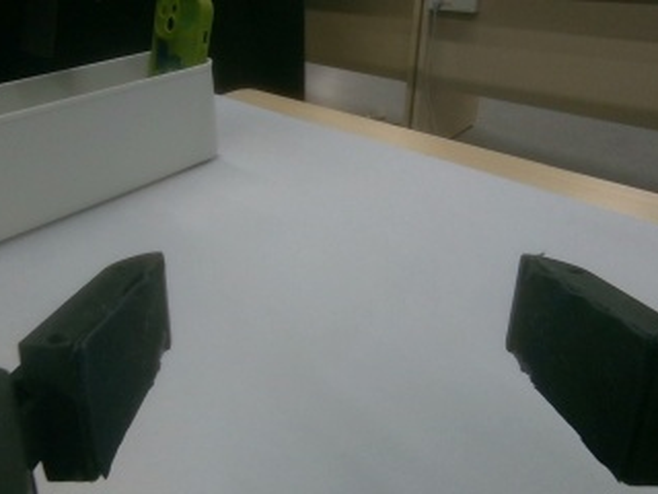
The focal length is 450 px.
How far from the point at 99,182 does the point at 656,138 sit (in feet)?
8.364

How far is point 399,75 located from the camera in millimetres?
1875

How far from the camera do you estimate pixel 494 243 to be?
0.333 meters

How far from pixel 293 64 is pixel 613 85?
0.990m

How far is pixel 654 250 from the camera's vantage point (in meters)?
0.325

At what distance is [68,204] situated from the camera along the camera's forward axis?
0.359 m

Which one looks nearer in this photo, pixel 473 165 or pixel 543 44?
pixel 473 165

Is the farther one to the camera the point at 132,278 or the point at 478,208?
the point at 478,208

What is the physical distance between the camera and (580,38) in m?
1.420

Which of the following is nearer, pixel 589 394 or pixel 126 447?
pixel 589 394

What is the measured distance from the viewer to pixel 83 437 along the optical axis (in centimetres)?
6.2

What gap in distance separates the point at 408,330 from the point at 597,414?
18.7 centimetres

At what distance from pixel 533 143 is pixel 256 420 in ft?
7.571

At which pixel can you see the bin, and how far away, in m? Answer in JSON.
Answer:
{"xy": [50, 155], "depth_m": 0.332}

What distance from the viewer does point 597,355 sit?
3.08 inches

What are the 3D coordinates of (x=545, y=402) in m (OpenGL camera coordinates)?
(0.106, -0.076, -0.226)

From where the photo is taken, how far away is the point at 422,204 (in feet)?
1.245

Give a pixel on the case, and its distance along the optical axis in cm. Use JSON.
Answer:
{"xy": [181, 31], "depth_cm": 41.4}

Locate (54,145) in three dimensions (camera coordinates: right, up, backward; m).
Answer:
(-0.213, 0.079, -0.331)
